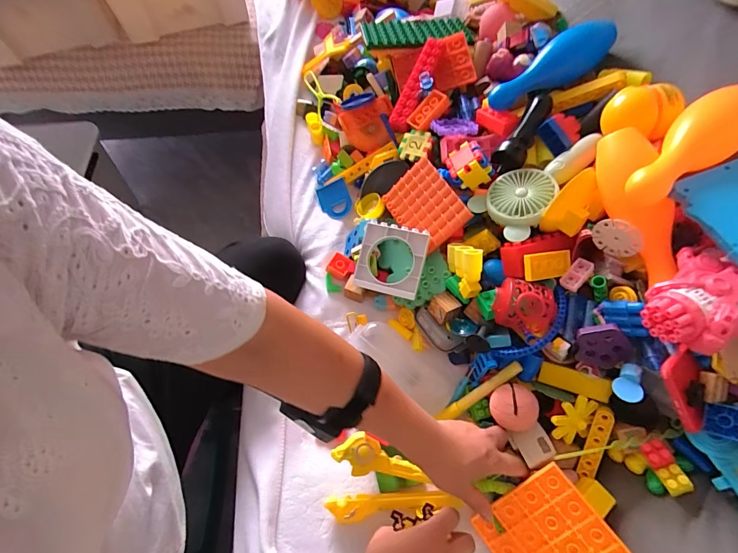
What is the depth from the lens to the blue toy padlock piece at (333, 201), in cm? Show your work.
Edge pixels: (328, 183), (342, 218)
Real span across the line of sight ≈ 6.7 cm
Span in the image = √((342 - 328)² + (218 - 183)²) = 38 px
Focal length ≈ 380 px
Distance from the camera = focal length · real span / span in the image = 380 · 6.7 / 38 = 67.0 cm
